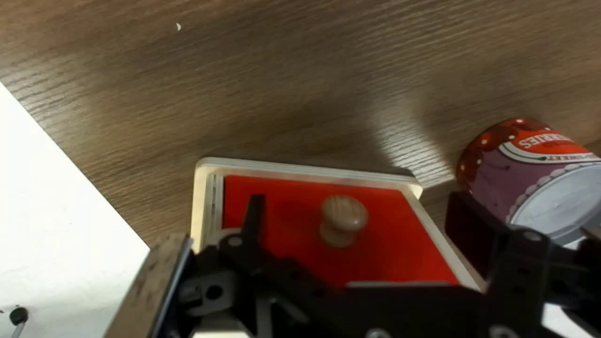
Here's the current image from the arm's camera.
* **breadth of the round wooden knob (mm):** 21
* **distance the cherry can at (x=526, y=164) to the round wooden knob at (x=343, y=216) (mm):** 99
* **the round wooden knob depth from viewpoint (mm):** 165
